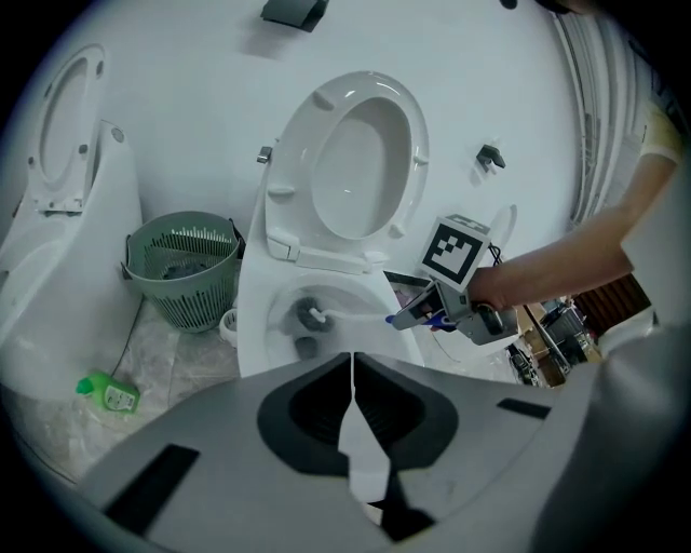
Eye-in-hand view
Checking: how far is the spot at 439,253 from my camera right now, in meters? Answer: 0.171
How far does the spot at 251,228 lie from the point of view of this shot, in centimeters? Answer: 33.2
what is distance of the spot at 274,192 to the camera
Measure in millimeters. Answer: 257
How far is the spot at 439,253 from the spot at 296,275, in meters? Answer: 0.269
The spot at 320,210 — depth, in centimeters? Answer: 33.0
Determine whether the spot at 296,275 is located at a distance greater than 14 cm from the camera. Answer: yes
